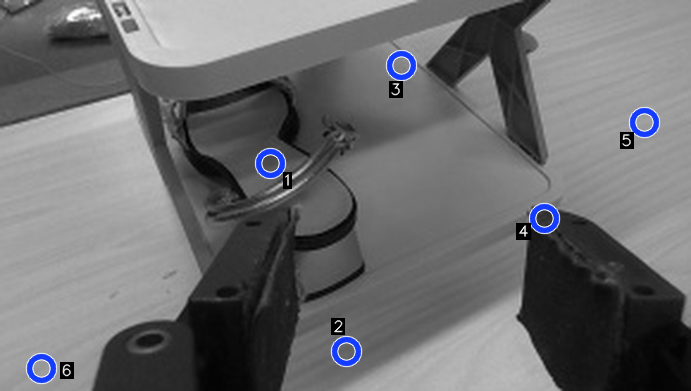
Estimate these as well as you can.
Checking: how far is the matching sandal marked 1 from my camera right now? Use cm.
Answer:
Roughly 31 centimetres from the viewpoint.
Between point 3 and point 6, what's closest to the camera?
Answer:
The nearer one is point 6.
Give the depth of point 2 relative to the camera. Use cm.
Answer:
It's about 28 centimetres away.
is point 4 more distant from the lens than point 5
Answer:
no
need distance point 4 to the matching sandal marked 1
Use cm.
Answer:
About 23 centimetres, straight-line.
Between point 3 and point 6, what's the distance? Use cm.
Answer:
It's about 35 centimetres.
